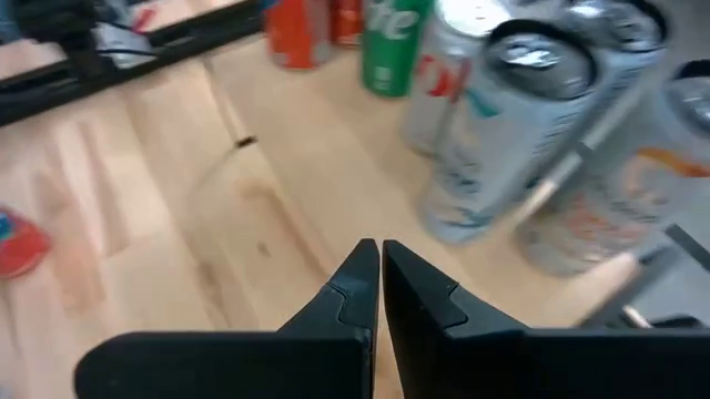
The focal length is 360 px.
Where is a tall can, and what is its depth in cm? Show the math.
Pixel: (647, 171)
Edges: (604, 145), (672, 213)
Apparent size = √((672 - 604)² + (213 - 145)²) = 96 px
Actual size ≈ 4.8 cm
Depth = focal length × actual size / apparent size = 360 × 4.8 / 96 = 18.0 cm
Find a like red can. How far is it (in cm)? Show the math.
Pixel: (296, 18)
Edges: (266, 34), (330, 34)
Apparent size = 330 - 266 = 64 px
Actual size ≈ 6.0 cm
Depth = focal length × actual size / apparent size = 360 × 6.0 / 64 = 33.8 cm
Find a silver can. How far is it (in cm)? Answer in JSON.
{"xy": [462, 21], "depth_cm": 22.6}
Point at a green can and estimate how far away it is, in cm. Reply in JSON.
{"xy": [395, 17], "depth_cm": 27.5}
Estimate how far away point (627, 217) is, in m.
0.19
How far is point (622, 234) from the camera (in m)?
0.20
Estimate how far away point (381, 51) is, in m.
0.31
